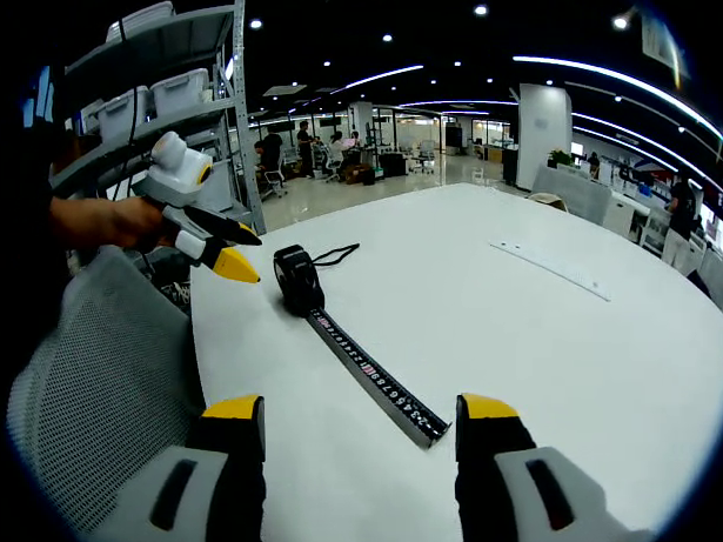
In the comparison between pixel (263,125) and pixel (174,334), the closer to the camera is pixel (174,334).
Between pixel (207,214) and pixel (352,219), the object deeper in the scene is pixel (352,219).
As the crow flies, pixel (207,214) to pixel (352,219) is 44 cm.
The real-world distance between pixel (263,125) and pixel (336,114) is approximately 190 cm.
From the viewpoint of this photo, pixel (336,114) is 559 cm away.
